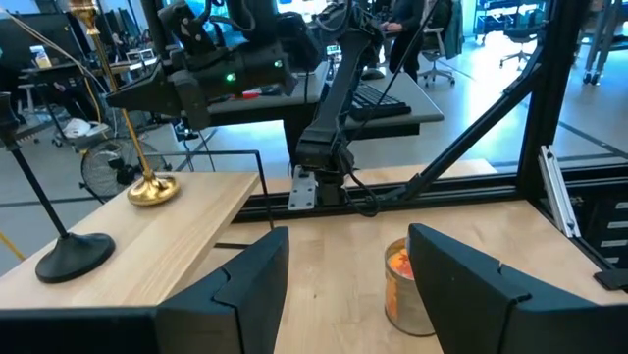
> Which way, and how far, should the hand shift sideways to be centered on the slim gold holder seen at x=153, y=190? In millimeters, please. Positive means left.
231
> Compute the displacement from the fingertips to the black holder seen at x=81, y=252 in the end-effector frame. In millimeters, please. Count left and down and forward as positive.
247, 120, 175
> How far back from the lens is the slim gold holder seen at x=153, y=190? In millimeters, please.
425
